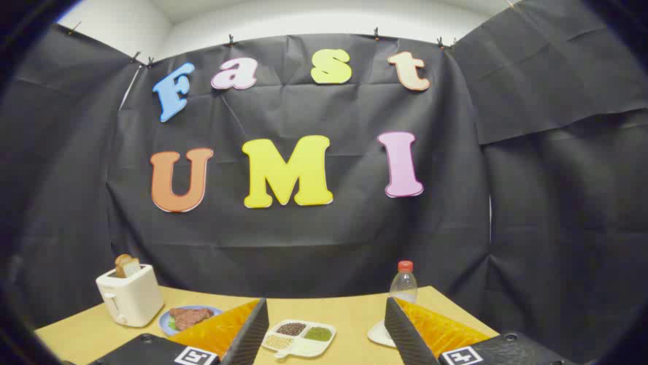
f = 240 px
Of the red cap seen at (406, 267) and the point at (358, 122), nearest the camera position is the red cap seen at (406, 267).
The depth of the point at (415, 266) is 34.4 in.
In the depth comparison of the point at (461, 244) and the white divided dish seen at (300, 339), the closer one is the white divided dish seen at (300, 339).
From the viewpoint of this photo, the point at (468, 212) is 34.1 in away.
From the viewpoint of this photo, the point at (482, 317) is 29.0 in away.
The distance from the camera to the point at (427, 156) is 36.6 in.
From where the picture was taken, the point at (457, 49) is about 37.9 in away.
